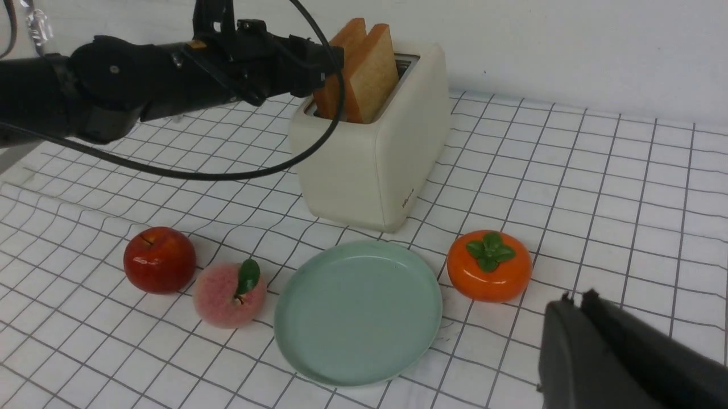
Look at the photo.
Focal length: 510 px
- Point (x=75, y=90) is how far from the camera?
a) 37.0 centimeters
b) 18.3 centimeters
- a
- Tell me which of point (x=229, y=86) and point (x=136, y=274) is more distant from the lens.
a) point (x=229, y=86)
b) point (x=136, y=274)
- b
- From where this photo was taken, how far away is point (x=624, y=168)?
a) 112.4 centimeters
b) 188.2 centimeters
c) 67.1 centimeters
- c
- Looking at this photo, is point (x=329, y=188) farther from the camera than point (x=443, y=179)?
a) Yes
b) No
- b
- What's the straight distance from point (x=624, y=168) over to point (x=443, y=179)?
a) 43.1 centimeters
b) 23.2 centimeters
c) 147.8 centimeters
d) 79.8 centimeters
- b
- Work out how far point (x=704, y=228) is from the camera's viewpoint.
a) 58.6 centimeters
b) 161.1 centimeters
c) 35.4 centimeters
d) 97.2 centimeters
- a
